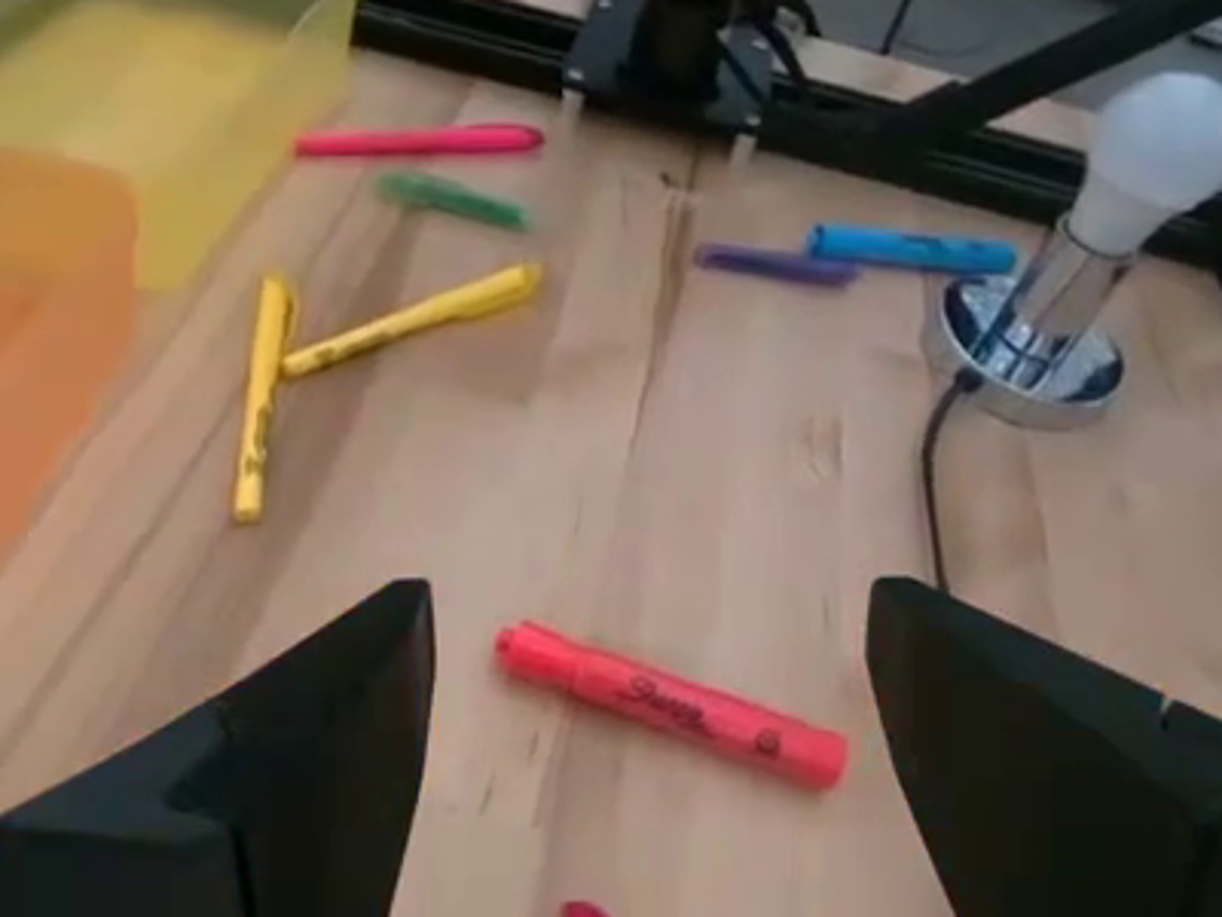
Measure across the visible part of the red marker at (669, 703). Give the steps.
Real size ≈ 11.9 cm
Endpoints: (500, 640), (841, 767)
Size in the image = √((841 − 500)² + (767 − 640)²) = 364 px
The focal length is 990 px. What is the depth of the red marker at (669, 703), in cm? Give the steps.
Depth = focal length × real size ÷ size in the image = 990 × 11.9 ÷ 364 = 32.4 cm
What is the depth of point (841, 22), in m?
2.904
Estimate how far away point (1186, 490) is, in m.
0.467
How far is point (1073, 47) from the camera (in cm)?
54.2
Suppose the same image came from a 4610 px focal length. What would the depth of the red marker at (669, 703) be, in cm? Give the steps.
Depth = focal length × real size ÷ size in the image = 4610 × 11.9 ÷ 364 = 150.7 cm
